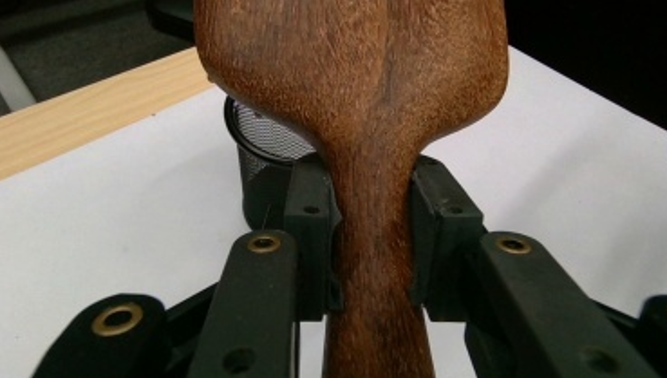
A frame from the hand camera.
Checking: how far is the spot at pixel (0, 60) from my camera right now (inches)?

around 49.5 inches

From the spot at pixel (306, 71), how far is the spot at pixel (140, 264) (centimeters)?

around 22.0 centimeters

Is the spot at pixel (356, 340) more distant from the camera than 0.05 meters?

yes

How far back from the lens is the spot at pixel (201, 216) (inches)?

around 11.5 inches

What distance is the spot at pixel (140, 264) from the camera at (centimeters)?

around 26.4 centimeters

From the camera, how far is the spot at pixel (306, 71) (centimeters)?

around 10.1 centimeters

